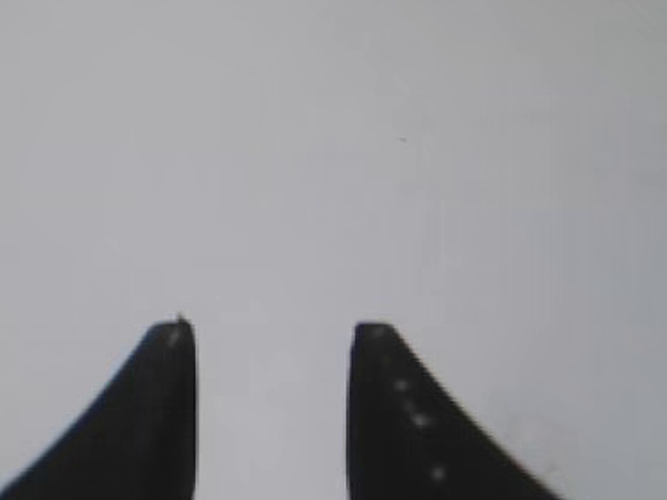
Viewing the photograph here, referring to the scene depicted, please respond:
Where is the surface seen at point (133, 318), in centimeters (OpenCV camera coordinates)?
(-8.2, 2.8, 36.3)

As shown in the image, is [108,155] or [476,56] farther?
[476,56]

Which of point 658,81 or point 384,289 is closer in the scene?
point 384,289

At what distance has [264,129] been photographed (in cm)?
41.9

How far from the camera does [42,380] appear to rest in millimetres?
347

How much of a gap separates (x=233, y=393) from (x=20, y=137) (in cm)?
17.2

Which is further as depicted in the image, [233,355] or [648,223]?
[648,223]

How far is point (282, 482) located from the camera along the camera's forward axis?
1.076ft

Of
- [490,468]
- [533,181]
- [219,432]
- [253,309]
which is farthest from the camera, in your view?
[533,181]

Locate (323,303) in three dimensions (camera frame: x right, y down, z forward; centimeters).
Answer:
(-0.4, 2.2, 36.8)

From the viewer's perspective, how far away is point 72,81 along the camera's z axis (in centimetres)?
43.7

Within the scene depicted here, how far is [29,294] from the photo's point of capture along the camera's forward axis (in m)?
0.37

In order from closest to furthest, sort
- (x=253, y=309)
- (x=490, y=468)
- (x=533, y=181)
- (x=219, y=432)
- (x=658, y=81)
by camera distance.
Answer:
(x=490, y=468)
(x=219, y=432)
(x=253, y=309)
(x=533, y=181)
(x=658, y=81)

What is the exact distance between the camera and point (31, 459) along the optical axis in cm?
33.1

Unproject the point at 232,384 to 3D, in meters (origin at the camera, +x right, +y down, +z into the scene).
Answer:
(-0.039, 0.052, 0.348)

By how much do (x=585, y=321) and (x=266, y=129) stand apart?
0.539 ft

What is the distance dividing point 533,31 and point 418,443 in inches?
15.78

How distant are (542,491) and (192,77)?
15.02 inches

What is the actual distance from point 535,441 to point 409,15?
0.23 metres

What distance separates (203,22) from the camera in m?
0.46

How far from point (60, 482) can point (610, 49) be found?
42.2 cm

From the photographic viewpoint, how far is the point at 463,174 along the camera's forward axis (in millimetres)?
405

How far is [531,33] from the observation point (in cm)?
45.6
